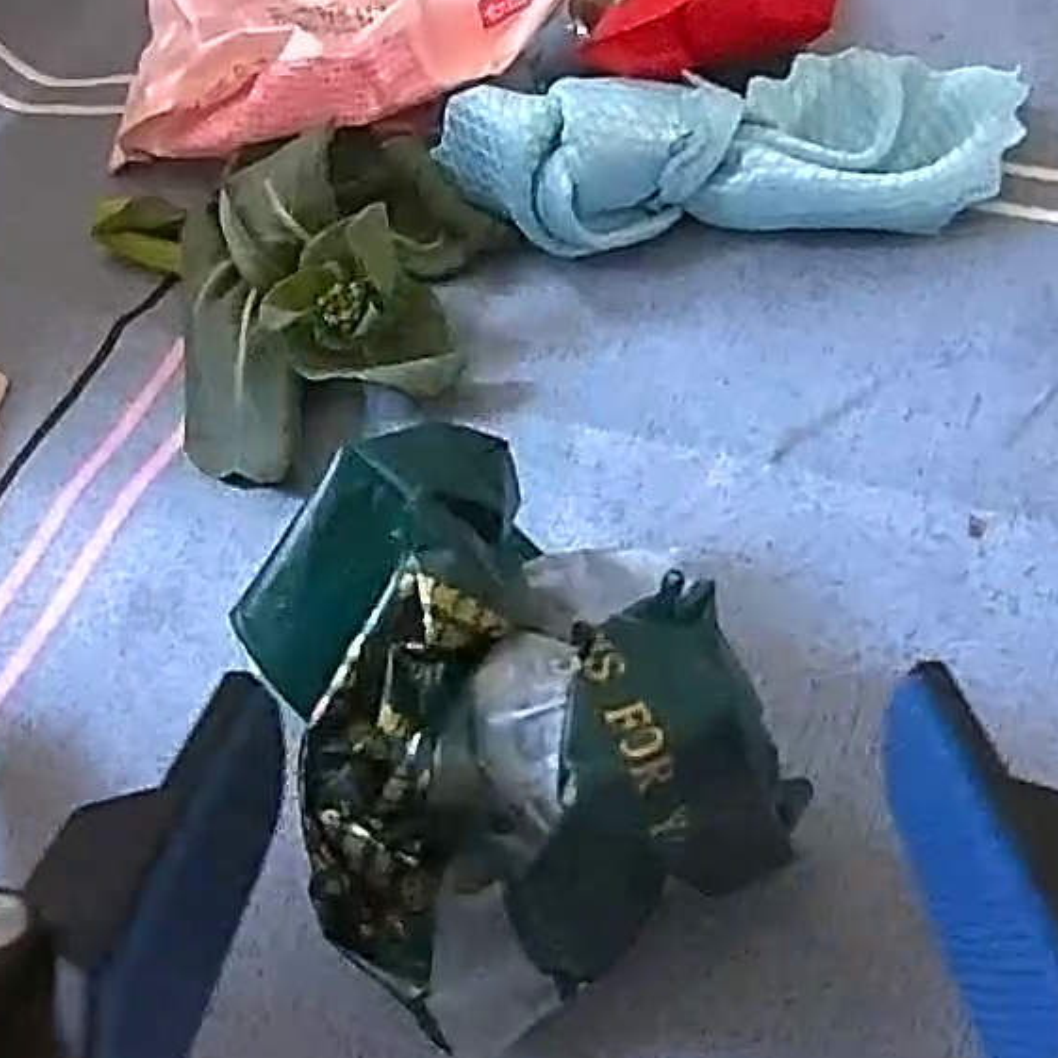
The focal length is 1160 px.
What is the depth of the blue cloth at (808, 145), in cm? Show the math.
True span ≈ 12.2 cm
Opposite edges: (443, 170), (1022, 132)
Span in the image = √((1022 − 443)² + (170 − 132)²) = 580 px
Distance = focal length × true span / span in the image = 1160 × 12.2 / 580 = 24.4 cm
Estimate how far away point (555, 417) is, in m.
0.213
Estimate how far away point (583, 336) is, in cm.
22.6
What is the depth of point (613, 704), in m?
0.110
